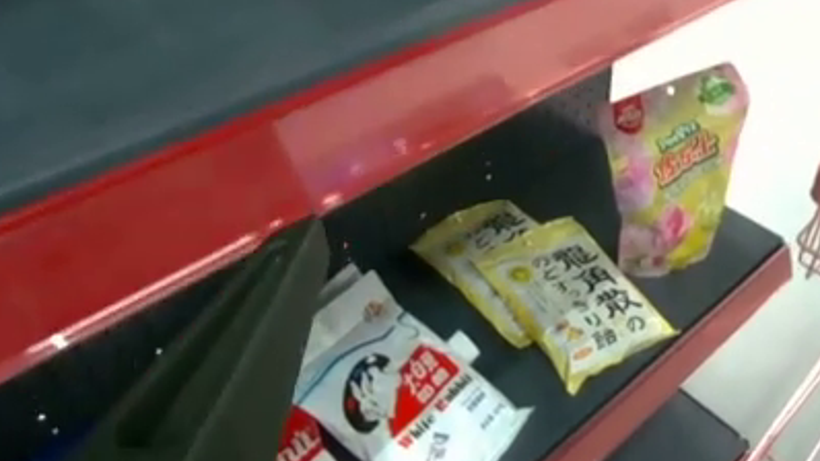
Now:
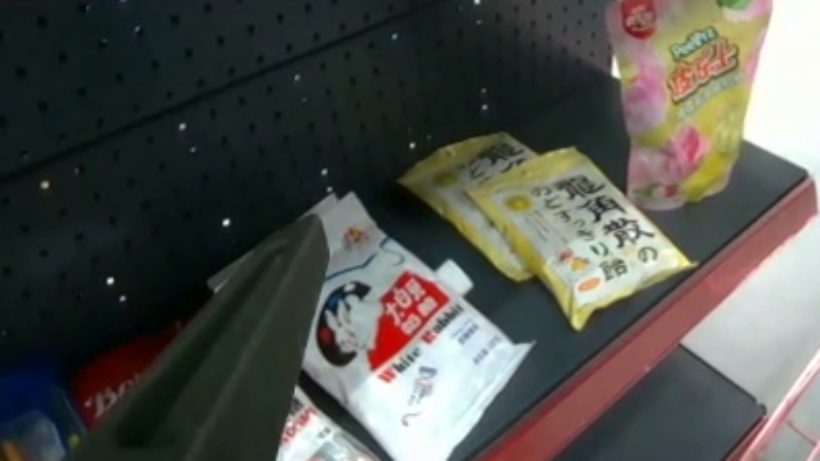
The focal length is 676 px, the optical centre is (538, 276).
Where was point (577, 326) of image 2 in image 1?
[572, 391]
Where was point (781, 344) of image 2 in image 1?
[765, 379]
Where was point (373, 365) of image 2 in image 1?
[393, 432]
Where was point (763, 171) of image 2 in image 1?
[743, 238]
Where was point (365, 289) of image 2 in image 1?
[385, 360]
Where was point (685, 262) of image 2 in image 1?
[668, 329]
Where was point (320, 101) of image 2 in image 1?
hidden
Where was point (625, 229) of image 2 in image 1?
[615, 299]
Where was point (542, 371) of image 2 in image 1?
[542, 433]
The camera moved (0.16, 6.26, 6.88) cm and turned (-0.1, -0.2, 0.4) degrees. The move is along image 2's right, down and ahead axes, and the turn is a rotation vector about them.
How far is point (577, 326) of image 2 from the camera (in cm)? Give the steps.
Same point in image 1: (572, 391)
Lens distortion: small
Without the rotation = (572, 391) rotated by (0.1, 0.2, -0.4) degrees = (575, 390)
Parallax in y = 390 - 326 = 64 px
Pixels from centre = 390 - 276 = 114 px
Depth = (focal length × move down - pixels from centre × move ahead) / parallax = (676 × 6.26 - 114 × 6.88) / 64 = (4231.76 - 784.32) / 64 = 3447.44 / 64 = 53.9 cm
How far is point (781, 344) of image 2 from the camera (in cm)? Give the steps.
Same point in image 1: (765, 379)
Lens distortion: small
Without the rotation = (765, 379) rotated by (0.1, 0.2, -0.4) degrees = (768, 376)
Parallax in y = 376 - 344 = 32 px
Pixels from centre = 376 - 276 = 100 px
Depth = (focal length × move down - pixels from centre × move ahead) / parallax = (676 × 6.26 - 100 × 6.88) / 32 = (4231.76 - 688) / 32 = 3543.76 / 32 = 110.7 cm
